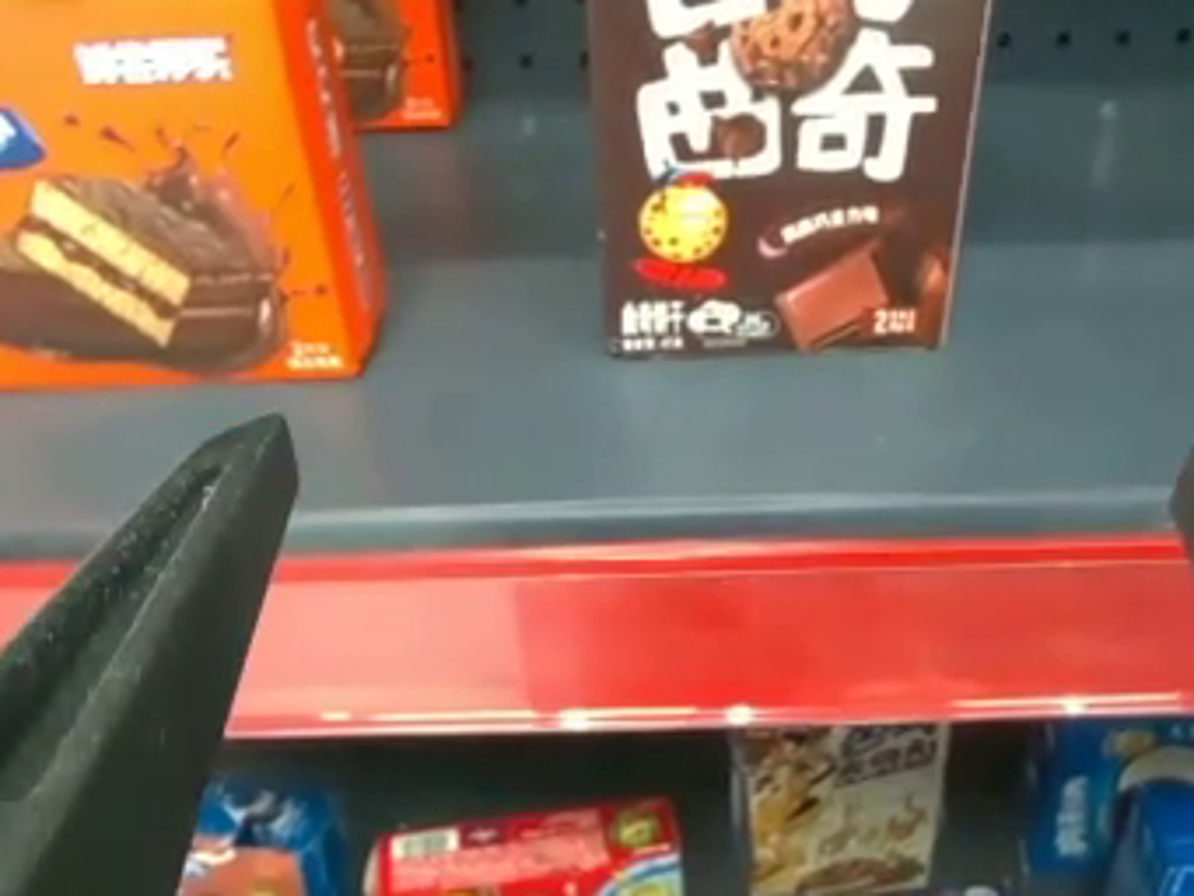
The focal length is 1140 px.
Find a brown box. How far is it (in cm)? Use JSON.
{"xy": [793, 117], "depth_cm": 26.4}
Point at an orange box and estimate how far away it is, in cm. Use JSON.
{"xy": [15, 187], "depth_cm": 27.0}
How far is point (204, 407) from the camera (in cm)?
29.7
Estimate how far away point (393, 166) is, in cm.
42.2
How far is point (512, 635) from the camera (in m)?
0.25
